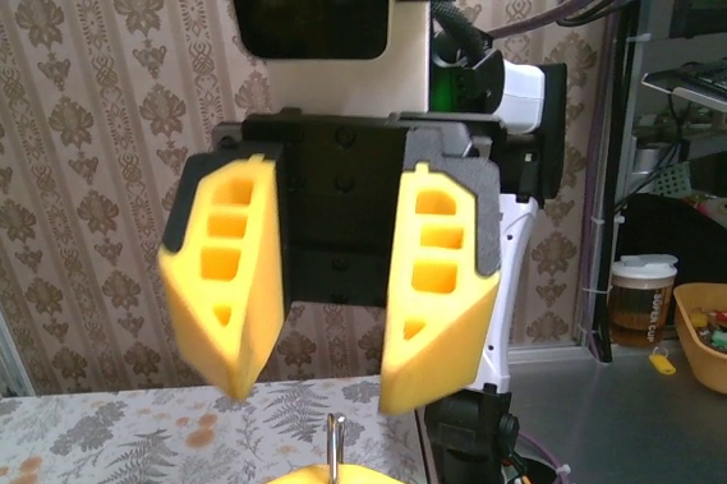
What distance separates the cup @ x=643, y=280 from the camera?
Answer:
739 millimeters
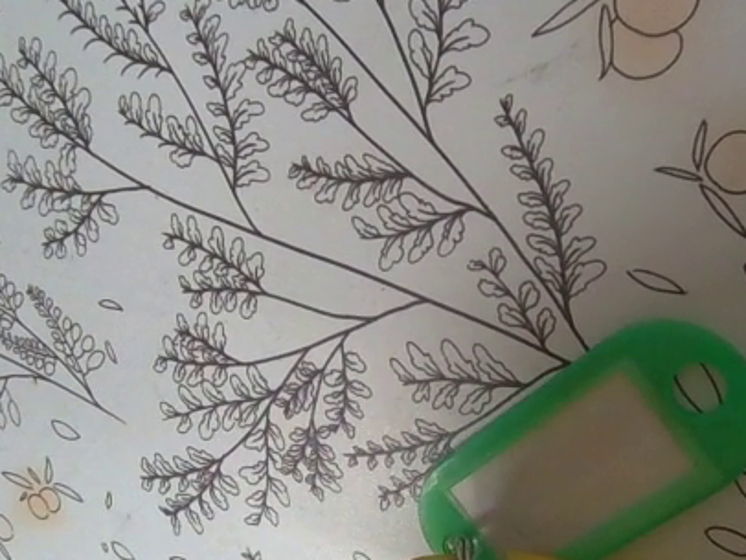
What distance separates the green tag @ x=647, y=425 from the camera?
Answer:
87 millimeters
